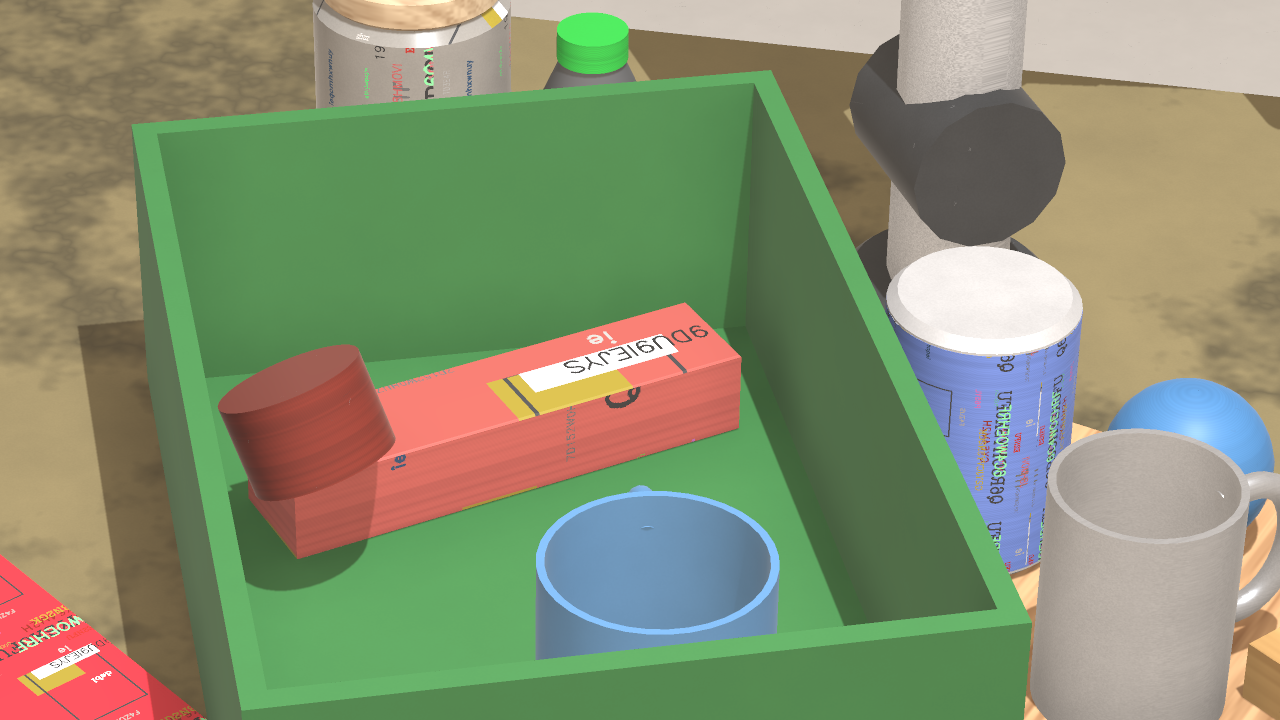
- camera-to-mug near (x=1144, y=594) distance: 1.38 m
- 3D dist the box near (x=526, y=425) to the spot at (x=853, y=273): 0.15 m
- straight-line distance the mug near (x=1144, y=594) to the cylinder near (x=307, y=423): 0.31 m
- direct distance the spot at (x=498, y=186)–the spot at (x=1085, y=89): 0.37 m
- lens-to-box near (x=526, y=425) distance: 1.53 m
- foreground pick, the spot at (x=853, y=273) vs the spot at (x=1085, y=89): The spot at (x=853, y=273)
- camera depth of the cylinder near (x=307, y=423): 1.44 m
- camera range to the spot at (x=645, y=688): 1.27 m
